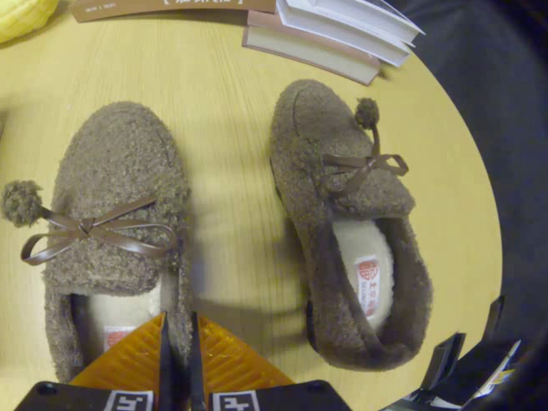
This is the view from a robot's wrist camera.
Input: Estimate how far from the lens the round wooden table at (222, 112) is.
Options: 0.230 m | 0.476 m
Output: 0.230 m
Input: How far from the camera would you say the surface at (226, 355) is?
Options: 0.065 m | 0.043 m | 0.099 m
Output: 0.099 m
Input: The surface at (257, 161): how much farther than the surface at (324, 126)?
Options: 0.056 m | 0.114 m
Output: 0.056 m
